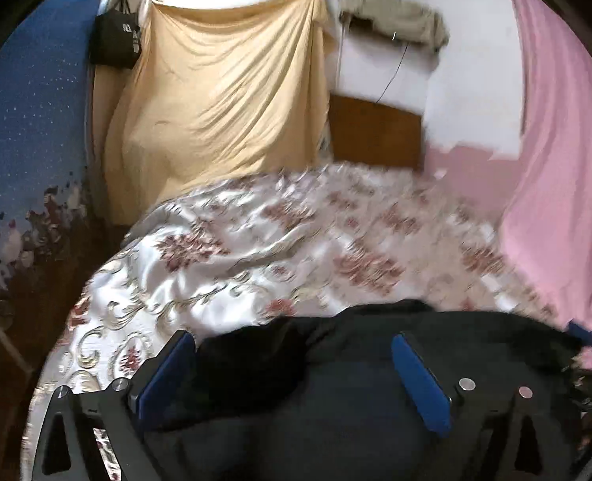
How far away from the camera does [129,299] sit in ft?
0.984

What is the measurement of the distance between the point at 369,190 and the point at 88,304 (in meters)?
1.155

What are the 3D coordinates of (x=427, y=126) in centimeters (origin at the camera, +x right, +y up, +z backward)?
(96.5, 86.9, -148.4)

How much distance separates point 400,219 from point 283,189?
432 millimetres

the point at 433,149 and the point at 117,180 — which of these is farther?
the point at 433,149

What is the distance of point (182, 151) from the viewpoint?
0.918 m

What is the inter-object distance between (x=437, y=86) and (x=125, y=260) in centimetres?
198.3

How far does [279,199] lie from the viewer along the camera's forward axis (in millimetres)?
749

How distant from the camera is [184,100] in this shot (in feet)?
3.129

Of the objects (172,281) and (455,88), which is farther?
(455,88)

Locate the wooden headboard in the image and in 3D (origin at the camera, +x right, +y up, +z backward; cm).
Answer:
(376, 131), at (54.0, 74.2, -146.8)

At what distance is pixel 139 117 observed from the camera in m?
0.856

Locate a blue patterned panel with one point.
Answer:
(29, 147)

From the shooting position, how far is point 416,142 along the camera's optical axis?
151.3cm

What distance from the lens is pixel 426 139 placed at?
4.979 ft

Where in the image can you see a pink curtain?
(554, 167)

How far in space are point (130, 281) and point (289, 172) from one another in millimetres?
985

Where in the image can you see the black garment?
(337,404)

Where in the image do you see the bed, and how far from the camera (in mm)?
[234,258], 440 mm

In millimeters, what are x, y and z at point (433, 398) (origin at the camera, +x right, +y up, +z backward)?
(49, -54, -62)

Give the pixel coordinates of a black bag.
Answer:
(115,40)

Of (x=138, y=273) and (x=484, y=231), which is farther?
(x=484, y=231)

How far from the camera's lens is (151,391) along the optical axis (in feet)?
0.194
